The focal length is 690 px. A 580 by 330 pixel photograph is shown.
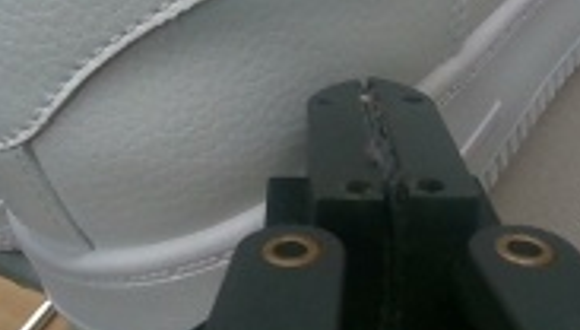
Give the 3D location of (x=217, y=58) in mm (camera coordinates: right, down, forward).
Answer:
(-10, -14, 91)

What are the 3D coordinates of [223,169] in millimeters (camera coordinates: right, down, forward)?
(-9, 1, 98)

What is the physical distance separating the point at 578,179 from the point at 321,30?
0.076 metres

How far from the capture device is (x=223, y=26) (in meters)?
0.089

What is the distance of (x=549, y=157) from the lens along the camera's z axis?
15.4 cm

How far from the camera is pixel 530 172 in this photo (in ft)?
0.499

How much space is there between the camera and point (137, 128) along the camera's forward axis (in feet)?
0.302

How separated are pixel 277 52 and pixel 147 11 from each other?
0.019 meters

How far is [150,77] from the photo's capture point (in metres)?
0.089

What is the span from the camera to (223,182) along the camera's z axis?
0.325ft

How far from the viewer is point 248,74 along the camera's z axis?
0.093m

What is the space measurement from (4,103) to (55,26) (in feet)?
0.044

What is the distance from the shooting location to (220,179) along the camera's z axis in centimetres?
9.8

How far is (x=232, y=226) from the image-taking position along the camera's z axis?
0.103 m

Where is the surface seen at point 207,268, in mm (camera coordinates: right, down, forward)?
(-12, 15, 104)
